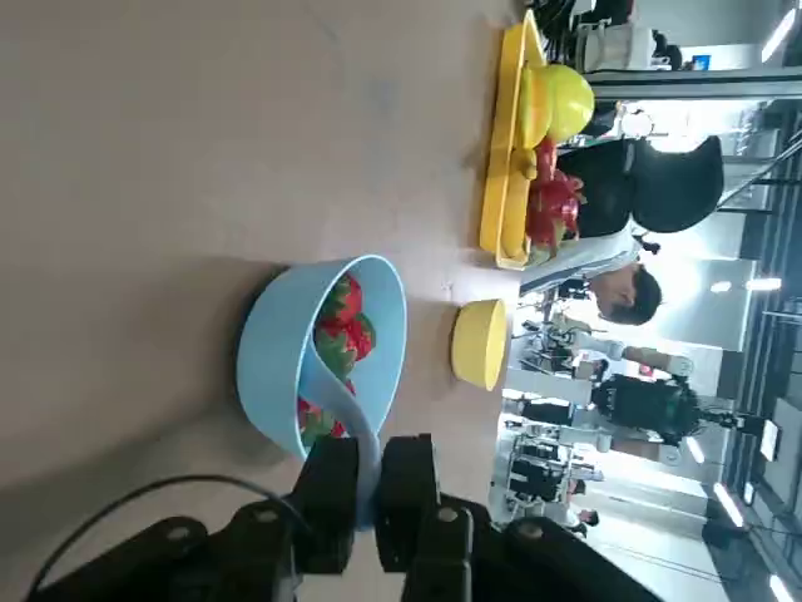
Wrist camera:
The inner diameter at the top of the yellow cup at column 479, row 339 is 11.1cm.
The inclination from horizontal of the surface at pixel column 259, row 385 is 78 deg.
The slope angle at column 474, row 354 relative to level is 76 deg.
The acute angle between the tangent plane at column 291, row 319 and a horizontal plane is 77 deg.
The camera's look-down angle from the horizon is 23 deg.
